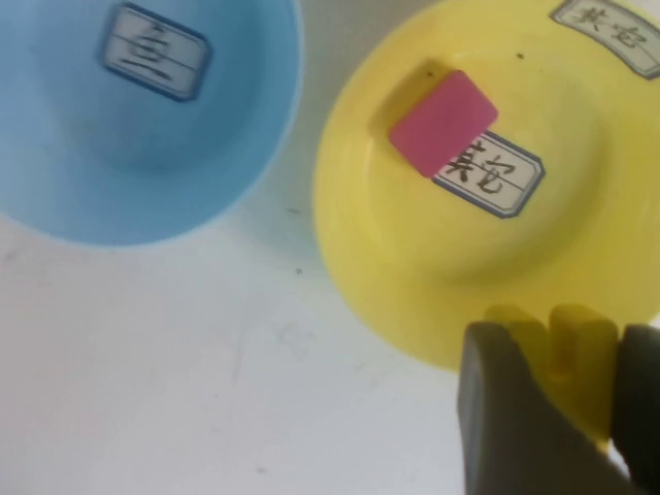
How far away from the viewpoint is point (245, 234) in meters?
0.244

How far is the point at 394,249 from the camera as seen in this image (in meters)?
0.236

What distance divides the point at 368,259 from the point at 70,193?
10.5 cm

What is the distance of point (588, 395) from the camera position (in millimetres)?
118

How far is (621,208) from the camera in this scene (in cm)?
21.5

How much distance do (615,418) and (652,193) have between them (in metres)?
0.113

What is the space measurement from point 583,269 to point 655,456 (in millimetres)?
123

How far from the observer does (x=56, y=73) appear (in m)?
0.228

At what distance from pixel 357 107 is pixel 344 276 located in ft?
0.179

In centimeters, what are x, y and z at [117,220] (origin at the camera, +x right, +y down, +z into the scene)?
(-6.8, -1.1, 20.7)

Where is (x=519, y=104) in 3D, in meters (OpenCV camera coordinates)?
(0.069, -0.053, 0.220)

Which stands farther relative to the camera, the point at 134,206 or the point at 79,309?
the point at 79,309

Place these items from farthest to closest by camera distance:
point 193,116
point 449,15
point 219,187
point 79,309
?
point 79,309 > point 193,116 > point 219,187 > point 449,15

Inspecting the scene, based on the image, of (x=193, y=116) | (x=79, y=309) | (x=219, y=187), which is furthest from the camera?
(x=79, y=309)

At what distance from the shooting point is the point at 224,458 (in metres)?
0.272

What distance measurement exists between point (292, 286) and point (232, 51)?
0.299ft

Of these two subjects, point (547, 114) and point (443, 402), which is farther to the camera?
point (443, 402)

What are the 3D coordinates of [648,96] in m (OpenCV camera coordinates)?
(0.103, -0.050, 0.198)

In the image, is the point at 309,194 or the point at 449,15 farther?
the point at 309,194

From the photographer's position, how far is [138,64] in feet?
0.747

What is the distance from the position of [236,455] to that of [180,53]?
0.166 metres

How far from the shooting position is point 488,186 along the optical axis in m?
0.230

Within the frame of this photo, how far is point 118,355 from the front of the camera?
262 millimetres
